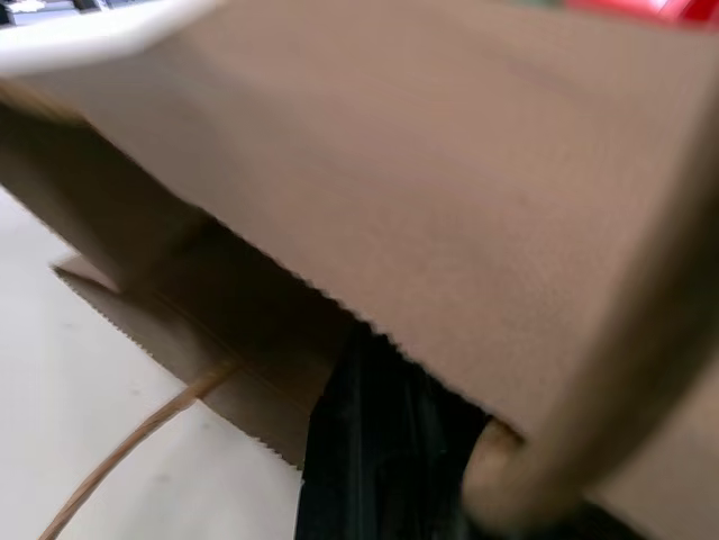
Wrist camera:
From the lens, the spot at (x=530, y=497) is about 2.1 inches away.
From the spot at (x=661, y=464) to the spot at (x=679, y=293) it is 1.0 inches.
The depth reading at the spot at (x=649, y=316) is 2.5 inches.
